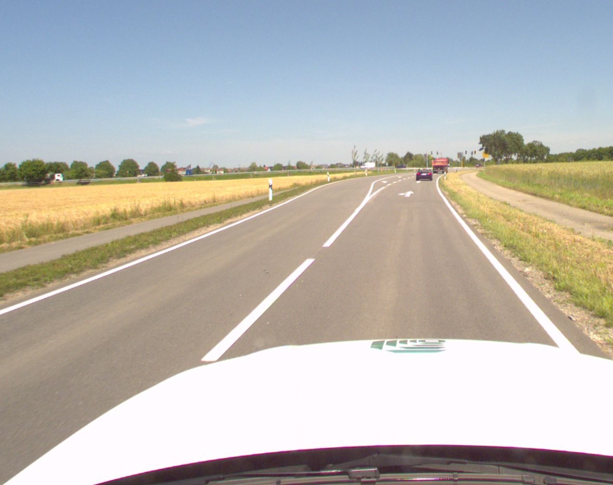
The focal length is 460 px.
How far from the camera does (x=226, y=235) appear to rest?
11.1m

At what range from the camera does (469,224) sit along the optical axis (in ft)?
37.1

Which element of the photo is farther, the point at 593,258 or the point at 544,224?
the point at 544,224

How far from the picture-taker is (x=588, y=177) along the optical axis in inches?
793

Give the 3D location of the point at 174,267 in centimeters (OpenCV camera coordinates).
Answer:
(-193, 32, 781)

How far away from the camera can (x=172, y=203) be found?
28783 mm

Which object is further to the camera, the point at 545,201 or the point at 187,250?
the point at 545,201

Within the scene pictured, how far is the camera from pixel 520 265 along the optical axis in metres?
6.65

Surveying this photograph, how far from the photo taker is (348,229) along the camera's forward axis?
11.2m

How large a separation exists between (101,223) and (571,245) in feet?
63.6

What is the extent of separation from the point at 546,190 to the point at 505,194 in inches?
107

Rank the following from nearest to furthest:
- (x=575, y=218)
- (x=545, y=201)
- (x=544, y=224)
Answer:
(x=544, y=224)
(x=575, y=218)
(x=545, y=201)

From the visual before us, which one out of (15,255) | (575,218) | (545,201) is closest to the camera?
(575,218)

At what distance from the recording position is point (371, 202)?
19.7 meters

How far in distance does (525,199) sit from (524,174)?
53.9 feet

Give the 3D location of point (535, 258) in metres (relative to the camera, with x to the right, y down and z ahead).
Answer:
(3.62, 0.29, 6.87)

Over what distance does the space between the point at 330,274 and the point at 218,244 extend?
3681mm

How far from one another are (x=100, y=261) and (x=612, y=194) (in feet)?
58.7

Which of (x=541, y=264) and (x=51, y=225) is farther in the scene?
(x=51, y=225)

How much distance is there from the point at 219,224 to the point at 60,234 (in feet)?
26.9

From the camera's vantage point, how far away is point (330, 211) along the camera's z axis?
52.5 ft

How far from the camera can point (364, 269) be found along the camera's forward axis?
6846 millimetres

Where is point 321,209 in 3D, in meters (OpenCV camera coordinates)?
(0.64, -1.18, 16.81)
